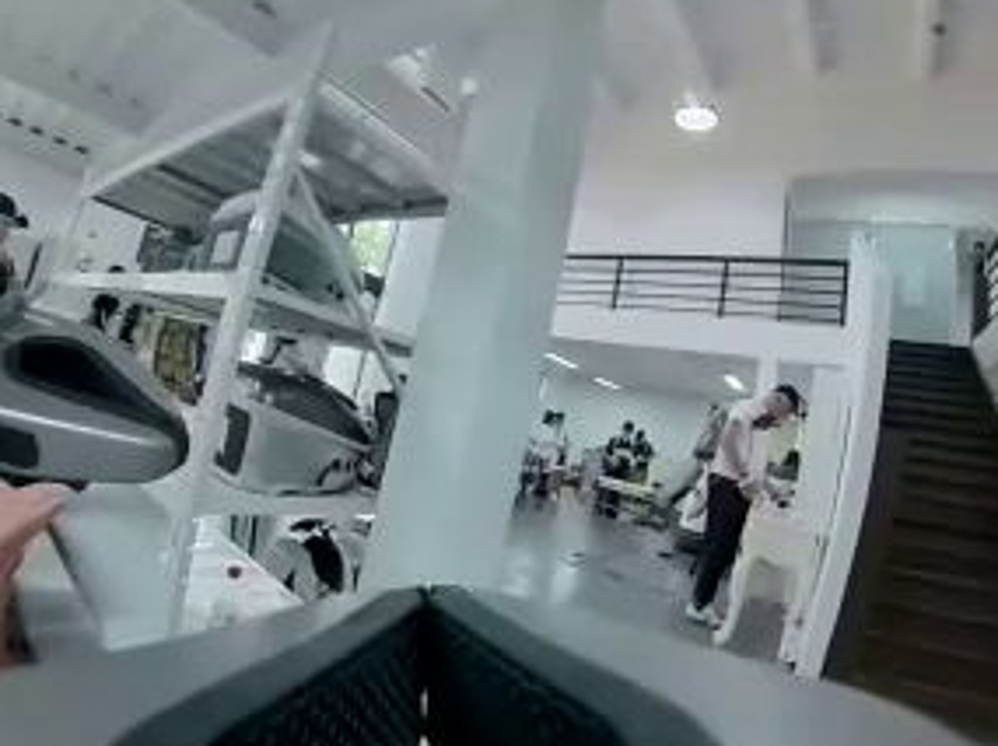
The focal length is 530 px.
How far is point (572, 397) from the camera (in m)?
7.803
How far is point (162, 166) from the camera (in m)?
1.583
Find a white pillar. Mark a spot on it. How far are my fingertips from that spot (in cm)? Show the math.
Where the fingertips would meet: pixel (411, 582), depth ≈ 10.7 cm
White pillar: pixel (495, 260), depth ≈ 117.8 cm
Ahead = object depth − fingertip depth = 117.8 − 10.7 = 107.1 cm
Right of the fingertips ≈ 12.1 cm
Down from the fingertips ≈ -21.7 cm
Straight-line distance = √(ahead² + right² + down²) = √(107.1² + 12.1² + (-21.7)²) = 109.9 cm
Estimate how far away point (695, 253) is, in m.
6.723
